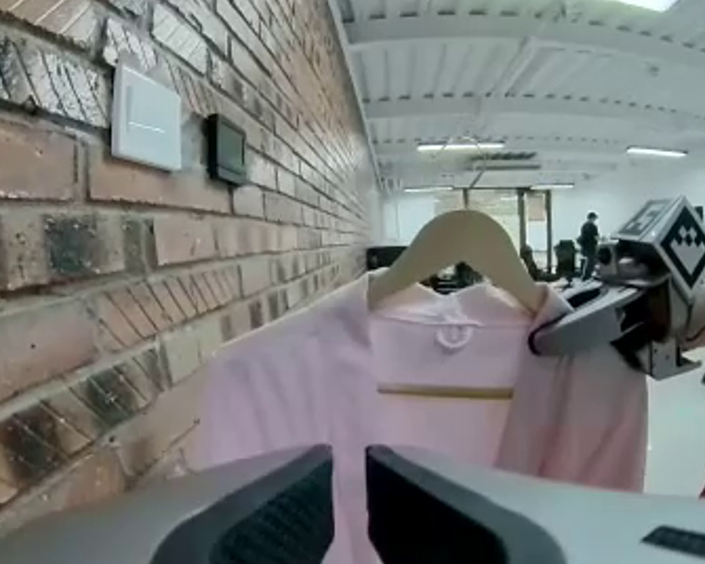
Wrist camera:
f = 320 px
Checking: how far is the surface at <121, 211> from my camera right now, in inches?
9.6 inches or so.
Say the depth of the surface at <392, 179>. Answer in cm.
431.9 centimetres or so.
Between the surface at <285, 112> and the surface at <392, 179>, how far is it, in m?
Roughly 3.845 metres in a straight line.
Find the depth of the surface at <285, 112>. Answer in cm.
Around 68.6 centimetres.
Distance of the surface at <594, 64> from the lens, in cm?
Approximately 228.0 centimetres.
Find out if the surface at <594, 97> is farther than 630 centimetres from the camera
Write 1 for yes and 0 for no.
0
